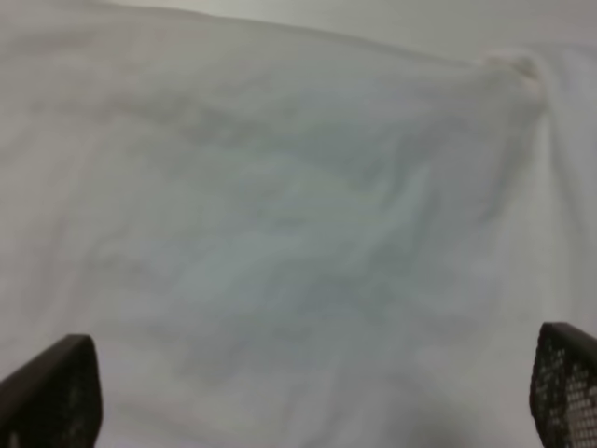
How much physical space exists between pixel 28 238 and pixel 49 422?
194 millimetres

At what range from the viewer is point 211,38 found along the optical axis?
25.0cm

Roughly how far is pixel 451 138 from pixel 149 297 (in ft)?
0.486

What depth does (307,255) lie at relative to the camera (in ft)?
0.793

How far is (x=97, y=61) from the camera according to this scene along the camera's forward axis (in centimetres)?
26.1

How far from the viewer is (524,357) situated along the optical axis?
0.735ft

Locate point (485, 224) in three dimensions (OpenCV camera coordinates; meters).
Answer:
(0.076, -0.001, 0.227)

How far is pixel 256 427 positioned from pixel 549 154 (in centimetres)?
16.6

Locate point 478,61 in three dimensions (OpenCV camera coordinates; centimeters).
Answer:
(7.3, -6.7, 22.8)

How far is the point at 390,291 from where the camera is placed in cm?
23.5

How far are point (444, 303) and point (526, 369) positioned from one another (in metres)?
0.040

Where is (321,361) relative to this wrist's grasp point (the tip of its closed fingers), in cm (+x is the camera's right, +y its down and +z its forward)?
(0.6, 2.7, 12.1)

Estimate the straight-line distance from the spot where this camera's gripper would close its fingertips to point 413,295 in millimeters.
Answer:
121

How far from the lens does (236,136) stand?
0.813ft

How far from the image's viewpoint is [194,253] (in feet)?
0.826

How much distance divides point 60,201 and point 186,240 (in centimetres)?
6.4

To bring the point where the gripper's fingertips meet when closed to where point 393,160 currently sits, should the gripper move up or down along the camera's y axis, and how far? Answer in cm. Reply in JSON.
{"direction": "up", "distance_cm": 5.9}

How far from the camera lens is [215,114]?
0.250 metres

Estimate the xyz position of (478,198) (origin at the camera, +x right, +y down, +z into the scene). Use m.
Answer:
(0.073, -0.012, 0.227)

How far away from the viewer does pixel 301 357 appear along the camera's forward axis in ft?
0.796

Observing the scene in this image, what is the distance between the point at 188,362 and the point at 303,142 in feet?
0.362

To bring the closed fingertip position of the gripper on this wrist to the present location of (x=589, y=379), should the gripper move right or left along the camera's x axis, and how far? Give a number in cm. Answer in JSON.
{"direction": "right", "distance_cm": 4.7}
